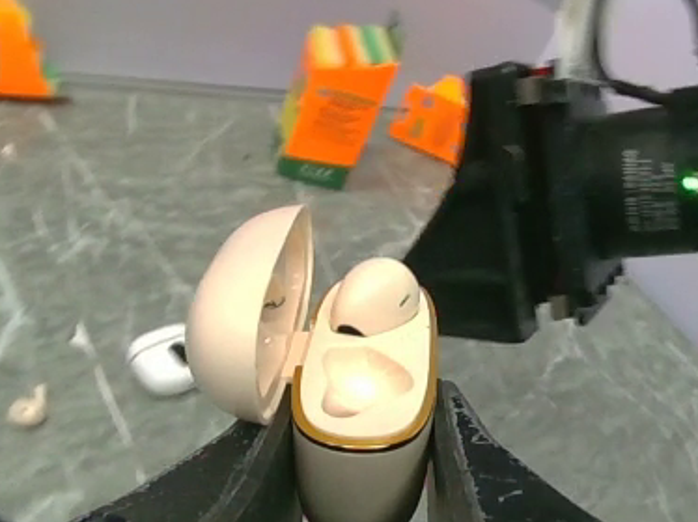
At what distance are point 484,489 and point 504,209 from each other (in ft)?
0.609

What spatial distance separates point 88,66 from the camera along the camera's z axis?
0.723 m

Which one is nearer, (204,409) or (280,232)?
(280,232)

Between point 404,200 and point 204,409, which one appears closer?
point 204,409

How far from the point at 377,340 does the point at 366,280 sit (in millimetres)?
12

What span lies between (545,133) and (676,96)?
0.050m

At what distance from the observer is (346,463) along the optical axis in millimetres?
109

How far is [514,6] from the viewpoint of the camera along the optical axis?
88.6 cm

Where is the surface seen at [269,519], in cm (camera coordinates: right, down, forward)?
(-1.0, 3.3, 9.2)

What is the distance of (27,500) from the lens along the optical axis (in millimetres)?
383

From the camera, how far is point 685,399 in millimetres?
674

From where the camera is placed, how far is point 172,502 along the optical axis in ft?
0.275

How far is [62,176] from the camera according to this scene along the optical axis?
0.586 m

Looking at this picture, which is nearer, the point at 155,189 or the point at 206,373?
the point at 206,373

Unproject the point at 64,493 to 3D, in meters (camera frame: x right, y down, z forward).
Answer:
(-0.152, 0.124, 0.393)

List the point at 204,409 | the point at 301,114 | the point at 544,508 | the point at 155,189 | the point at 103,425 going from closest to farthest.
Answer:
the point at 544,508
the point at 103,425
the point at 204,409
the point at 155,189
the point at 301,114

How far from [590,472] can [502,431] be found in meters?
0.078

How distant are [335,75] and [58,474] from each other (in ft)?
1.285

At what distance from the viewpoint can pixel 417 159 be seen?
827 millimetres

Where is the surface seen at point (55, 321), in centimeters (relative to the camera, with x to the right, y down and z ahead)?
(-18.7, 3.9, 47.7)

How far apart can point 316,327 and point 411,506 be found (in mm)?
35

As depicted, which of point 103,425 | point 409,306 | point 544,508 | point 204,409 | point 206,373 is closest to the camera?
point 544,508

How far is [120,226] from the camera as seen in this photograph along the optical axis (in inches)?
22.35
